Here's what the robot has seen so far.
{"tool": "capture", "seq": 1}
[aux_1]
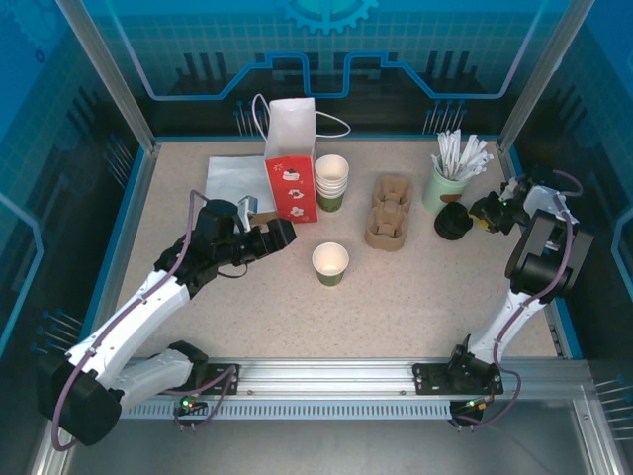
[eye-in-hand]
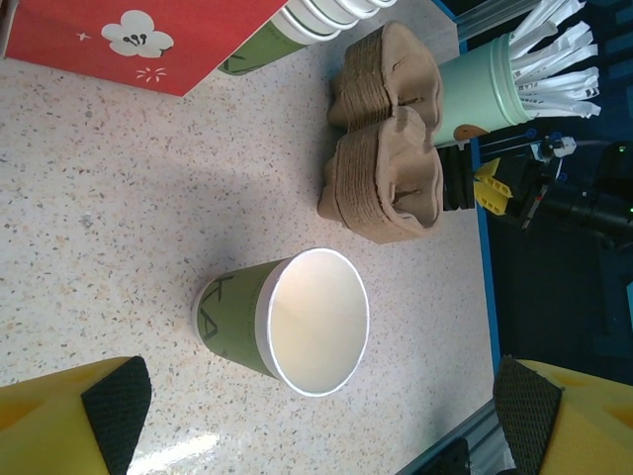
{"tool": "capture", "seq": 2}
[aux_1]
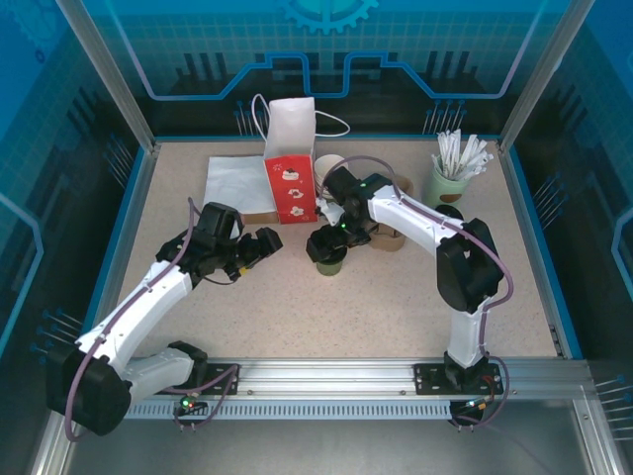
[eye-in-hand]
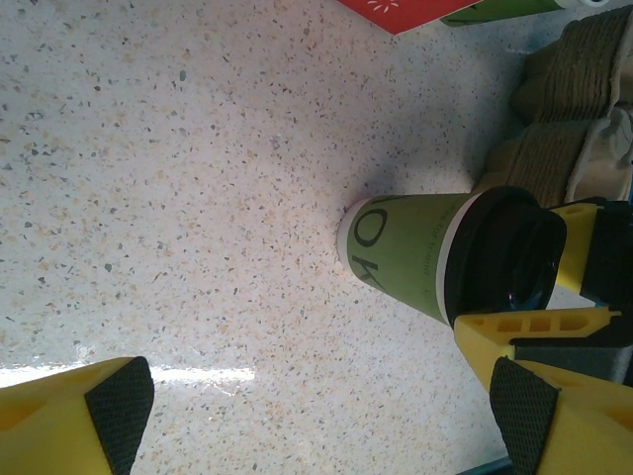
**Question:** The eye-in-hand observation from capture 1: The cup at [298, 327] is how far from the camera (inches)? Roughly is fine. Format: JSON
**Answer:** {"estimate_in": 11}

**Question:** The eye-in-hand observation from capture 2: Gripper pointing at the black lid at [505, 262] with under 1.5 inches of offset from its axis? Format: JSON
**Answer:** {"estimate": false}

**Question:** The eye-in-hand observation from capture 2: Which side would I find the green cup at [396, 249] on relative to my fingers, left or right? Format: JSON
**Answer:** {"estimate": "right"}

